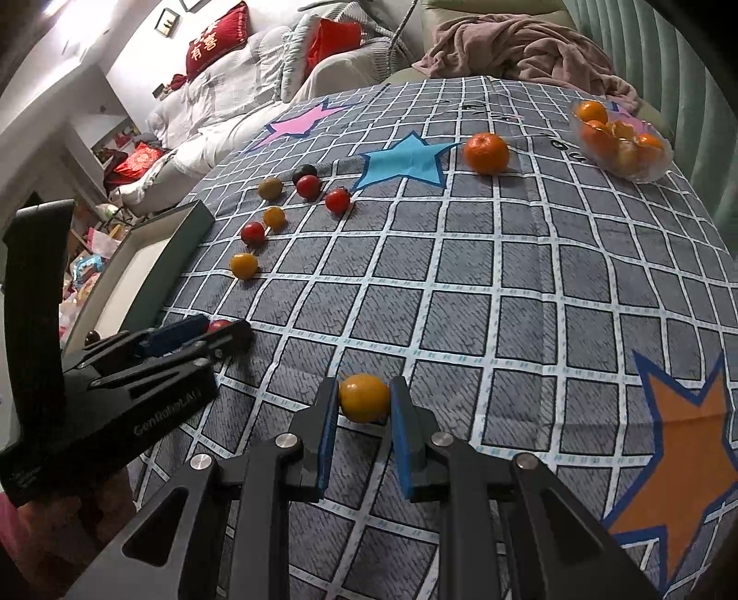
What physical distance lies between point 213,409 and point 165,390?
81mm

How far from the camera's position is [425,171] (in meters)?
0.226

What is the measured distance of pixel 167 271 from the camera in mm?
244

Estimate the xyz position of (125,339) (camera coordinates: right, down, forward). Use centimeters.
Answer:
(-15.7, 1.6, 13.9)

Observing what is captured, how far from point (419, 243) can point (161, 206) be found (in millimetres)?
2468

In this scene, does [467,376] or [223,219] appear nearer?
[467,376]

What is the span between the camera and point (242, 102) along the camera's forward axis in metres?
1.344

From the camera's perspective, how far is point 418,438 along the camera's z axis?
80 millimetres

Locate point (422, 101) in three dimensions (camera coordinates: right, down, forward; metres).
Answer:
(0.096, -0.337, 0.346)

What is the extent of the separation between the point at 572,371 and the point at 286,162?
0.382m

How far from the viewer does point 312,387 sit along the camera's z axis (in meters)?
0.147

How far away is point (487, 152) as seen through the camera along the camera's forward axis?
18.1cm

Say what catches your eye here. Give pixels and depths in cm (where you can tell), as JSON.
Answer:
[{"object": "yellow tomato", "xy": [364, 398], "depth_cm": 11.0}, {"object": "pink blanket", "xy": [521, 50]}]

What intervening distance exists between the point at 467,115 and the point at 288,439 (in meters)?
0.383

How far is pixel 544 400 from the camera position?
10.7 centimetres

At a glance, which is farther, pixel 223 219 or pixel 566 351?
pixel 223 219

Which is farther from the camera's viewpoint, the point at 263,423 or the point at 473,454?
the point at 263,423

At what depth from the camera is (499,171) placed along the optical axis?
0.191 metres
